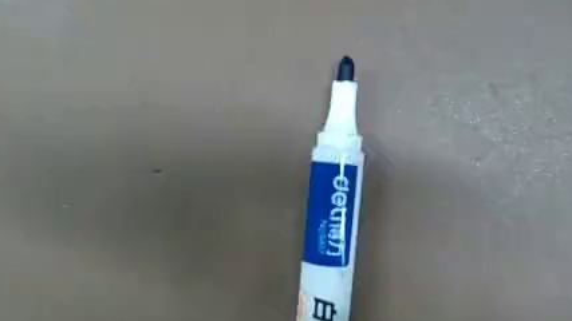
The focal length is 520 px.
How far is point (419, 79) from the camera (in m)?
0.151
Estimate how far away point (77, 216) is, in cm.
15.9
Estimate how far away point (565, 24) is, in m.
0.147
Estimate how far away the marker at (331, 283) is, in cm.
15.0
